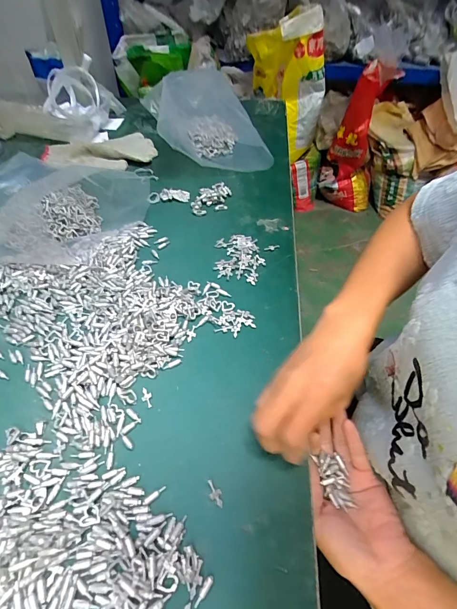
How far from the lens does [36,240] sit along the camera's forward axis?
45.9cm

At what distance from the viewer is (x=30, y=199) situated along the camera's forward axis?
0.50m

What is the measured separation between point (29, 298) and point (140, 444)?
9.06 inches

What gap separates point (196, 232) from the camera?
1.592 ft

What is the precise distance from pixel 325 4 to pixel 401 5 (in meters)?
0.42

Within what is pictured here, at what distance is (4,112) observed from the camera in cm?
66.3

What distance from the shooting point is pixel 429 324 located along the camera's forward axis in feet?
0.74

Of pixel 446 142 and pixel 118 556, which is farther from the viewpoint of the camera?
pixel 446 142

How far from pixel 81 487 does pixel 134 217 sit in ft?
1.21

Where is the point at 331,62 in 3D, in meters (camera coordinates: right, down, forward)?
(0.448, -1.053, 1.475)

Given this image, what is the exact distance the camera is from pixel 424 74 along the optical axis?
1.67 m

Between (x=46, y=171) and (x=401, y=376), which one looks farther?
(x=46, y=171)

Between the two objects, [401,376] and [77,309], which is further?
[77,309]

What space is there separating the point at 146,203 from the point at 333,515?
464 mm

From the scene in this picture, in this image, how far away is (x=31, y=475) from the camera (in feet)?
0.91

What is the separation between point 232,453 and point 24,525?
16.1cm

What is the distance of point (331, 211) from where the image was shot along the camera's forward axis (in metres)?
1.83

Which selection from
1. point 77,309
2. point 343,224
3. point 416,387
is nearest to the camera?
point 416,387

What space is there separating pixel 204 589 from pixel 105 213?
47.0 centimetres

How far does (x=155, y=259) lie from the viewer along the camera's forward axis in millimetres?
448

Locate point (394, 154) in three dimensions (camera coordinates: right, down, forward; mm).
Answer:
(805, -726, 1645)

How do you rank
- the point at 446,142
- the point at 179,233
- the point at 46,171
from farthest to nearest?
the point at 446,142 > the point at 46,171 > the point at 179,233

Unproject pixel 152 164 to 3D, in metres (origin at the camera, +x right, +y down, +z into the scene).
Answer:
(-0.136, -0.252, 0.609)
